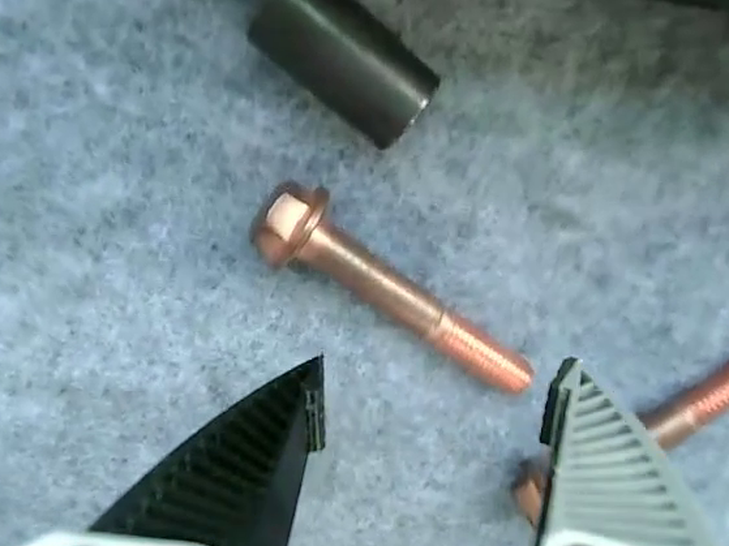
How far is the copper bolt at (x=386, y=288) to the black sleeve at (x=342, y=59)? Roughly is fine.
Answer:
5 cm
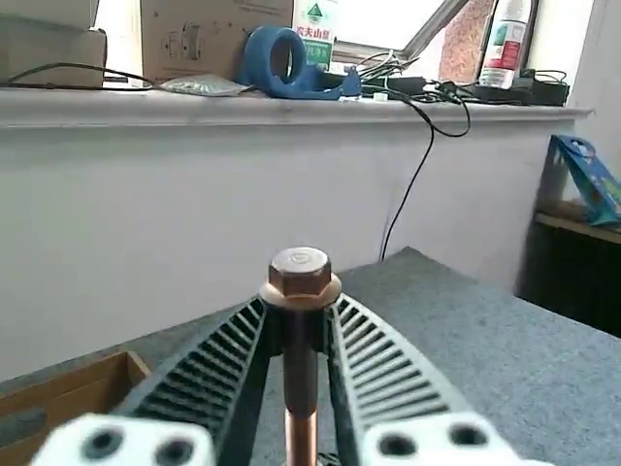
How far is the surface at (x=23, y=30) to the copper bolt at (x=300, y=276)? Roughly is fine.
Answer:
36 cm
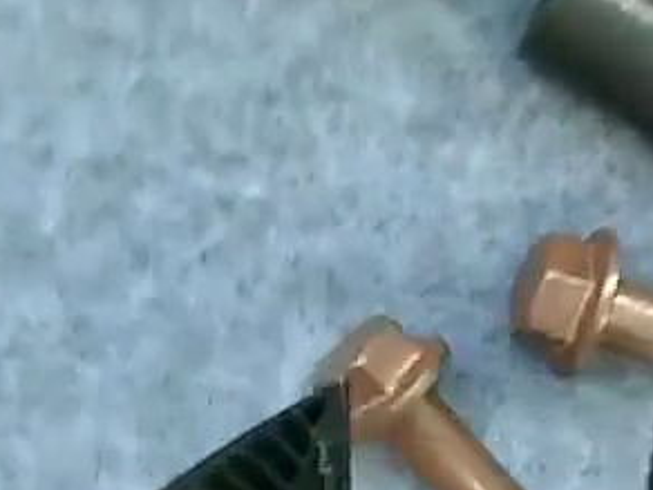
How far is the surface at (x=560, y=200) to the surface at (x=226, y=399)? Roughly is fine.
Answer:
5 cm
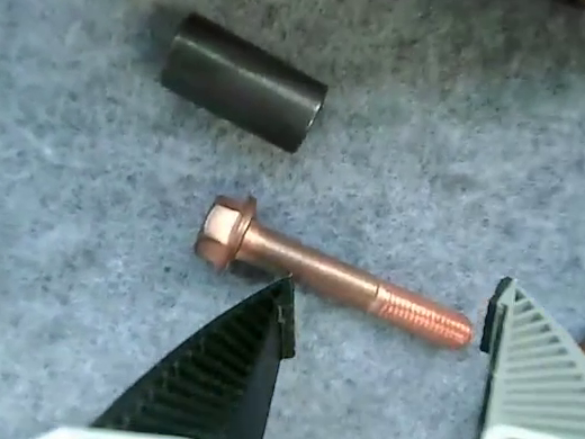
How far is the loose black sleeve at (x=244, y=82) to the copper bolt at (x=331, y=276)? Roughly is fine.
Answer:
5 cm
